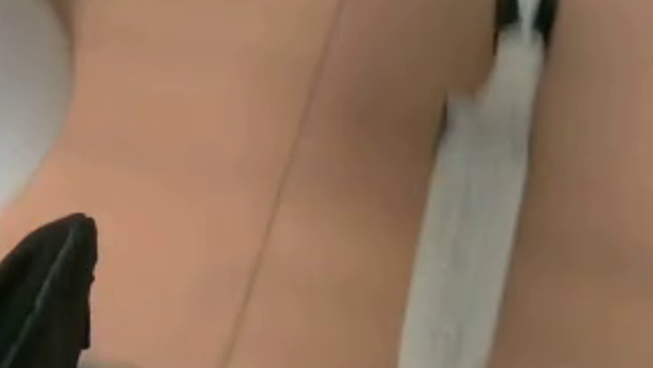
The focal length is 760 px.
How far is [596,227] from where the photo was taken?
0.370 m

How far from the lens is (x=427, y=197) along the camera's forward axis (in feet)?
1.264

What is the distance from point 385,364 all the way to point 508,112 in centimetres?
14.0

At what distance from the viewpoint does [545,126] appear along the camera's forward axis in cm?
39.4

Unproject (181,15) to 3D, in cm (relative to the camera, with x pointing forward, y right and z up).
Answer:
(45.1, -8.3, 9.7)

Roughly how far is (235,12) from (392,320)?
0.202m

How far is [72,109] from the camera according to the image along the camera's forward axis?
1.427 feet

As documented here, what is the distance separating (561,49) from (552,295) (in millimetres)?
135

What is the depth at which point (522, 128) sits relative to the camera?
0.379 metres

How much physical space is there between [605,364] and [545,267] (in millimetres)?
54

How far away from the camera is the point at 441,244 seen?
14.43 inches

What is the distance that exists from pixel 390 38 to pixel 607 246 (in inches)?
6.38

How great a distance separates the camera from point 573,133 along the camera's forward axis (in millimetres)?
391

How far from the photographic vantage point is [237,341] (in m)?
0.371

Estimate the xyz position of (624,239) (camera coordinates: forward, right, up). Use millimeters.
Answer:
(366, 146, -27)

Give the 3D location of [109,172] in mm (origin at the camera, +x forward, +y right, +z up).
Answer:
(416, -117, 6)

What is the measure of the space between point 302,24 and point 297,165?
3.43 inches

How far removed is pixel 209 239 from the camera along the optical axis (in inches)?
15.50
